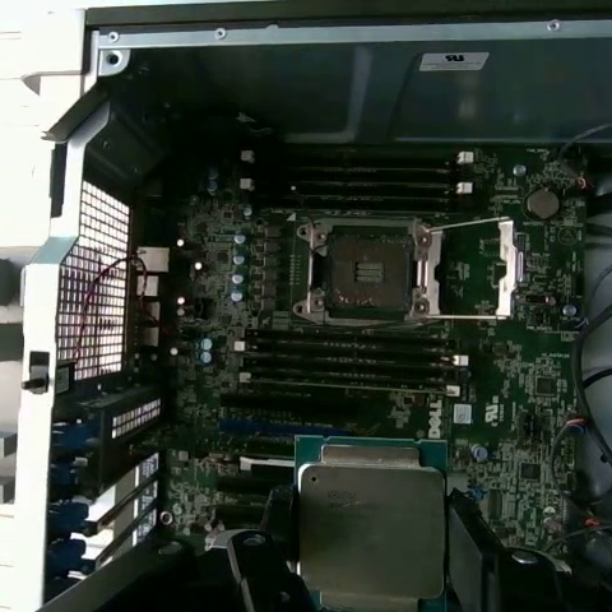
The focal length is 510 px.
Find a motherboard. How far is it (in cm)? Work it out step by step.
Position in the image: (381, 292)
Edge pixels: (167, 345), (568, 346)
Size in the image = √((568 - 167)² + (346 - 345)²) = 401 px
True size ≈ 27.3 cm
Distance from the camera = focal length × true size / size in the image = 510 × 27.3 / 401 = 34.7 cm
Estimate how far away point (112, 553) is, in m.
0.287
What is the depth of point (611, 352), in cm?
33.9
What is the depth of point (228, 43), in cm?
22.1
